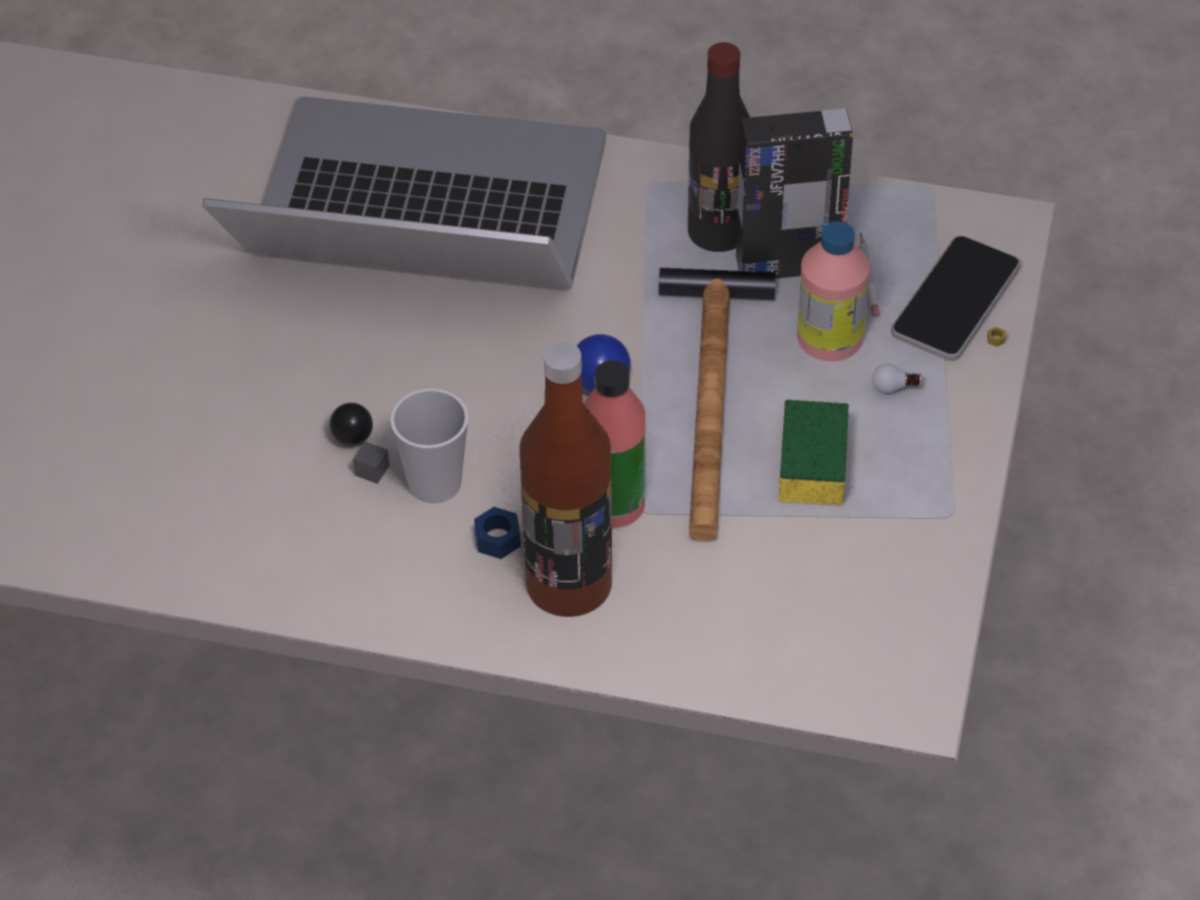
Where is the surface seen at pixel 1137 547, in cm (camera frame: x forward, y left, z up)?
(336.6, -62.2, -11.3)

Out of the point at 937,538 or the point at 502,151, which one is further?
the point at 502,151

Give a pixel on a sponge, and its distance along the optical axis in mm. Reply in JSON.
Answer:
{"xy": [814, 452], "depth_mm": 2593}

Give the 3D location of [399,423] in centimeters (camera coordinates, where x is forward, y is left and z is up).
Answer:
(257.7, 17.8, 2.3)

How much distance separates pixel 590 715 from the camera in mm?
3224

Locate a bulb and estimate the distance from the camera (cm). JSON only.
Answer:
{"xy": [893, 378], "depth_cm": 266.9}

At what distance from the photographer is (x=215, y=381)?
2.707m

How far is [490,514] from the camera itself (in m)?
2.578

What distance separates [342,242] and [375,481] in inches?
9.17

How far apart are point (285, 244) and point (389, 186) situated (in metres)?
0.156

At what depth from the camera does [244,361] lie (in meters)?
2.723

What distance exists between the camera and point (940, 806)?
3.145 meters

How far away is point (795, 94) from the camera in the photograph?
3.851m

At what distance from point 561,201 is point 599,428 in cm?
49.2

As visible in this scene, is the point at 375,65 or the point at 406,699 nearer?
the point at 406,699

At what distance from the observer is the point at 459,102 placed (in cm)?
384.8

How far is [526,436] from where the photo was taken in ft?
7.875

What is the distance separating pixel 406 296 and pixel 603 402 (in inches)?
14.24

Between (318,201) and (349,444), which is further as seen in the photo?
(318,201)
